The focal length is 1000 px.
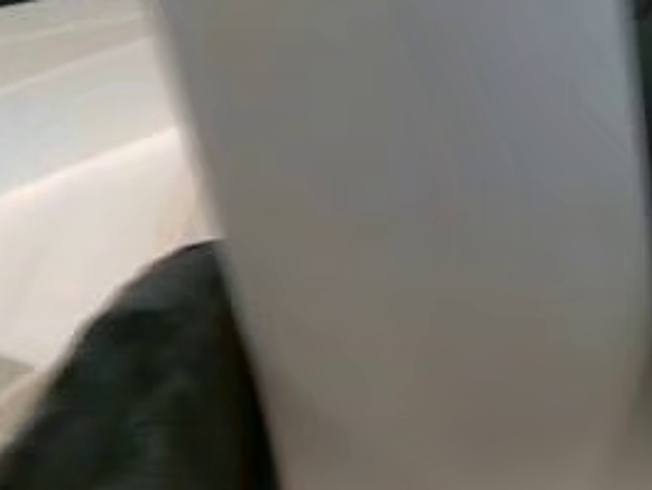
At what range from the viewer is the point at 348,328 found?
0.07 m

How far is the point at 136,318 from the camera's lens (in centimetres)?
8.1

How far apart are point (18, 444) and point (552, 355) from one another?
37mm

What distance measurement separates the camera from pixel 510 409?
7.4 cm

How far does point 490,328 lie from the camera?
0.07 meters

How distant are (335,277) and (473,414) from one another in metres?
0.01

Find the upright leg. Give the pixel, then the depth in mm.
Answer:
[389, 87], 63 mm

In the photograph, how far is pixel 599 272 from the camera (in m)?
0.07

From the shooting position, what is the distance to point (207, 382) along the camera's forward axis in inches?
3.06

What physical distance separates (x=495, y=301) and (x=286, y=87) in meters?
0.02

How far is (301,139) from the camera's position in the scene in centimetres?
6.7

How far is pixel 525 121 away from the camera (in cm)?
6.4

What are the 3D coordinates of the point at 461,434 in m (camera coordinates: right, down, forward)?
(0.010, 0.014, 0.075)

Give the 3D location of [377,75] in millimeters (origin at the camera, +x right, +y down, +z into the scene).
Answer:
(3, -11, 63)
